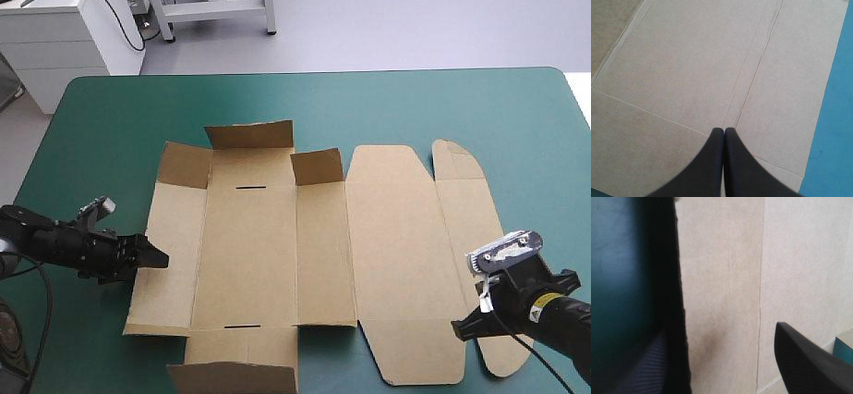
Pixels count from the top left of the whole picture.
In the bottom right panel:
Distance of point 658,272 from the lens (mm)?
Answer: 126 mm.
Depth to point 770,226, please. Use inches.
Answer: 7.3 in.
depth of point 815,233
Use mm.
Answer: 235 mm.
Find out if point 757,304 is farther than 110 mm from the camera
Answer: Yes.
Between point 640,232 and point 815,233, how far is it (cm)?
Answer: 19.8 cm.
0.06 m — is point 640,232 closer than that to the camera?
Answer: No.
